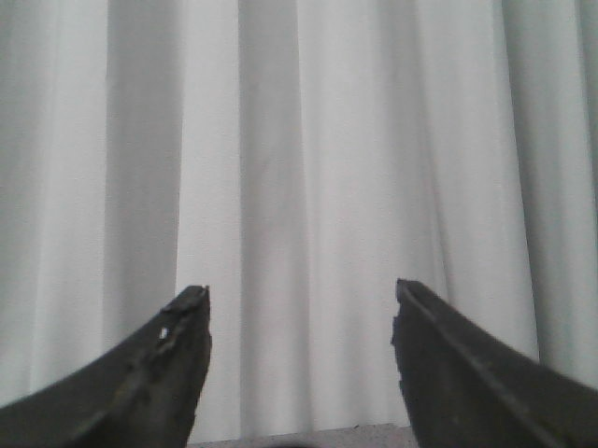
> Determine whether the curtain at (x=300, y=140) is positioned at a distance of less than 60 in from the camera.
yes
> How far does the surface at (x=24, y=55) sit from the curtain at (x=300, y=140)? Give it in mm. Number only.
384
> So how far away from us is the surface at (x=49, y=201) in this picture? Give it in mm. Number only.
590
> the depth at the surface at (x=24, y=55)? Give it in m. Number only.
0.620
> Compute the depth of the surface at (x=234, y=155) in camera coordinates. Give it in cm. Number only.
59.4
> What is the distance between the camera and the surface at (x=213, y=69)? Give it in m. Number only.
0.601
